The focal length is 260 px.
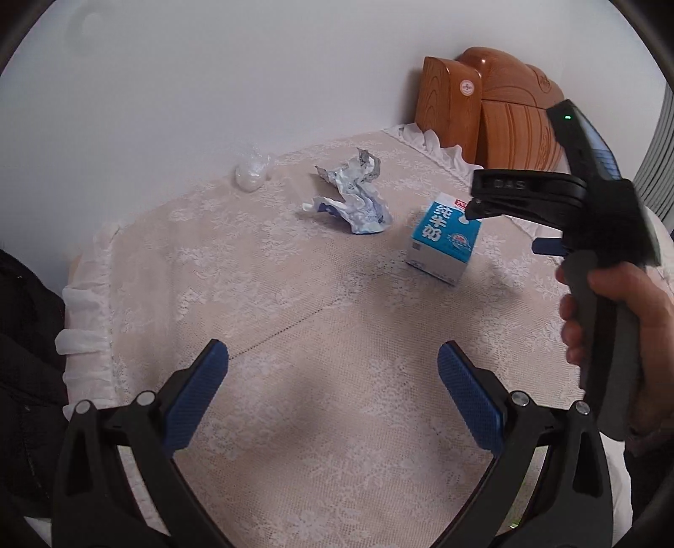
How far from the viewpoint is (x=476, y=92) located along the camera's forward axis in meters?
0.402

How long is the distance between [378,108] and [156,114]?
16.38 inches

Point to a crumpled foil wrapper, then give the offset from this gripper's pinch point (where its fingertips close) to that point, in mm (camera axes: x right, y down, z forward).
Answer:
(351, 197), offset (23, -123, 159)

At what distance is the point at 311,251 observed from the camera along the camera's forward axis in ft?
0.951

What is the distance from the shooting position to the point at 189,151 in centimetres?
32.4

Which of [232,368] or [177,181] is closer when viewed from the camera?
[232,368]

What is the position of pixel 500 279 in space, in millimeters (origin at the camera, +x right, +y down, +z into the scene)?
(203, 5, 265)

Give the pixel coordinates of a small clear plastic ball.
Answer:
(252, 177)

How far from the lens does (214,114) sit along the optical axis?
1.004 feet

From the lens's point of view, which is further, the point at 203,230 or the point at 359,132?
the point at 359,132

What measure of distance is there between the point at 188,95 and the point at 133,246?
23.2cm

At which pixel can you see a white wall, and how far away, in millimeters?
(210,84), 268 millimeters

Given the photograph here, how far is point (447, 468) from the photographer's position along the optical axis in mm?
152

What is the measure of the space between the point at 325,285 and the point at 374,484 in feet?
0.632

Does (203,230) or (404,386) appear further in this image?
(203,230)

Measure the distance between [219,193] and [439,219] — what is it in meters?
0.310

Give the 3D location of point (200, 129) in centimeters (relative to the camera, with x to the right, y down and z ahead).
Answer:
(-19.9, -21.9, 31.0)

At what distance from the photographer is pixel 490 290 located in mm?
256

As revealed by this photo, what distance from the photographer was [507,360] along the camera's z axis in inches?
8.09

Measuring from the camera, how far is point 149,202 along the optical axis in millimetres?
332

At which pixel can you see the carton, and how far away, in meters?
(444, 242), 0.242 meters
